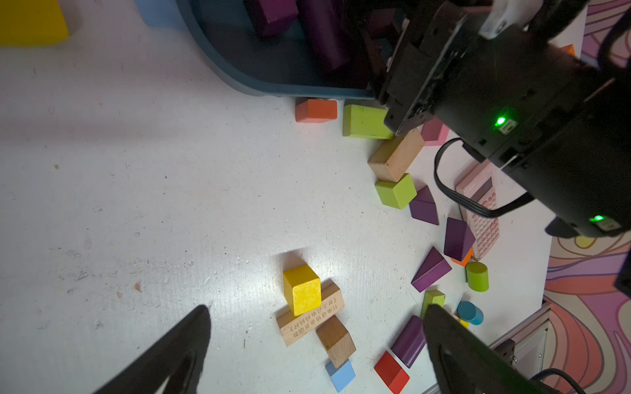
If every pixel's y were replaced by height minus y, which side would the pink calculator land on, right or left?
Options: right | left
right
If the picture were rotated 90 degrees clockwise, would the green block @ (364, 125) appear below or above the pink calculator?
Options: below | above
above
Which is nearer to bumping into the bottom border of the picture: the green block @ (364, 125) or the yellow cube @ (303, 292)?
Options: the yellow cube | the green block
the yellow cube
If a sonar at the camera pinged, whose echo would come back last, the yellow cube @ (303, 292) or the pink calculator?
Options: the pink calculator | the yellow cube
the pink calculator
